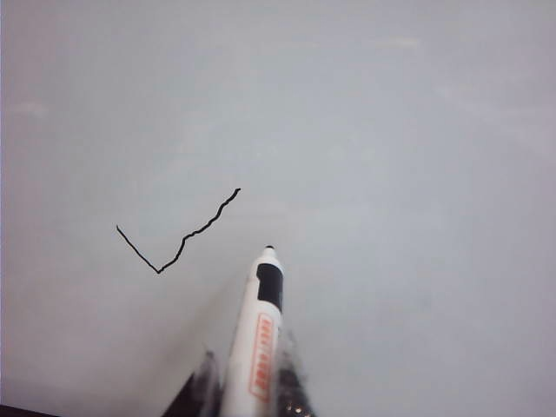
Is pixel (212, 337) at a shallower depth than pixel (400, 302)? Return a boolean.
false
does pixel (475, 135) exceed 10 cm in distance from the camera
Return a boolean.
true
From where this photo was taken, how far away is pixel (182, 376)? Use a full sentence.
Pixel (182, 376) has a depth from the camera of 34.8 cm.
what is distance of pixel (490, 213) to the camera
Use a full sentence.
The z-distance from the camera to pixel (490, 213) is 23.5 cm.
